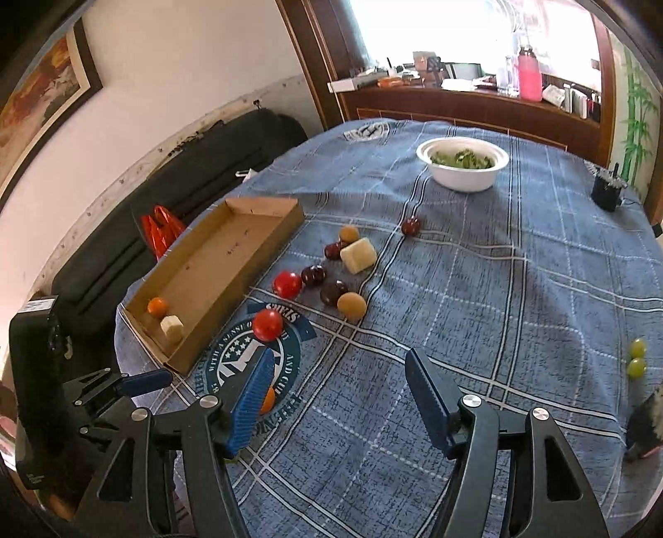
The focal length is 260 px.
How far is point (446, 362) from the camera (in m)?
0.20
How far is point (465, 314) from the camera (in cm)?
22.1
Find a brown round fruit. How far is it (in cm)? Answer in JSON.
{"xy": [332, 290], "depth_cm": 26.1}
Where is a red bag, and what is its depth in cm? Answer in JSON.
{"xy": [162, 228], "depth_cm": 96.8}
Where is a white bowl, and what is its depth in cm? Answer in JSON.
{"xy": [461, 180], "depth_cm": 31.2}
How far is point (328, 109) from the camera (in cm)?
131.7
